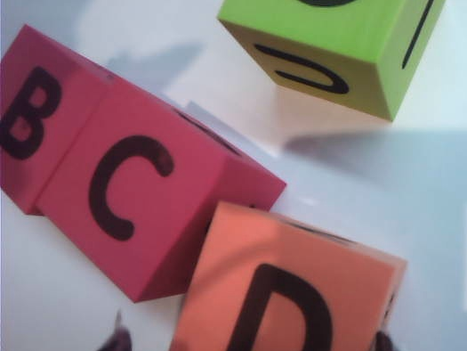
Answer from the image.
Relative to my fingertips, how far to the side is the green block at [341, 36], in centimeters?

2.1 centimeters right

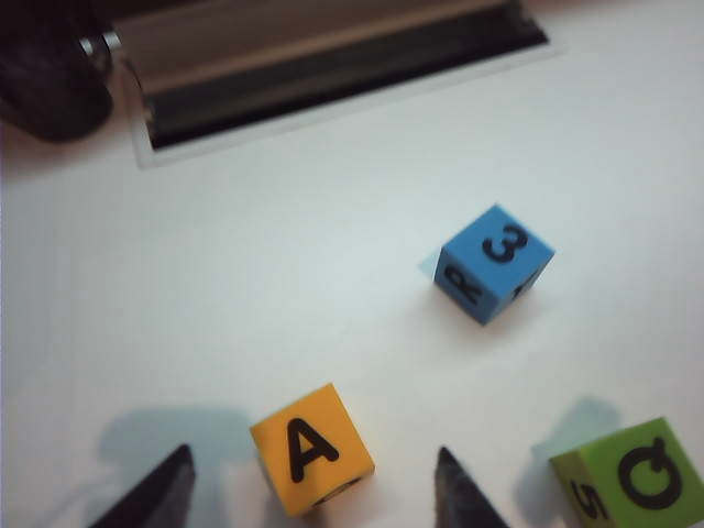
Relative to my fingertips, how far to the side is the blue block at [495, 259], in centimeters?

9.1 centimeters right

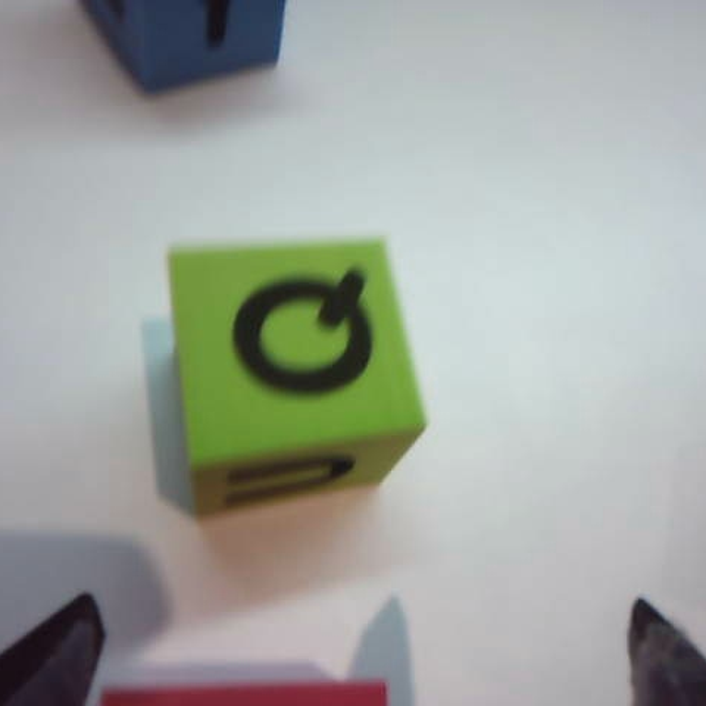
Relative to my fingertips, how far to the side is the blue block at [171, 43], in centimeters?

7.3 centimeters left

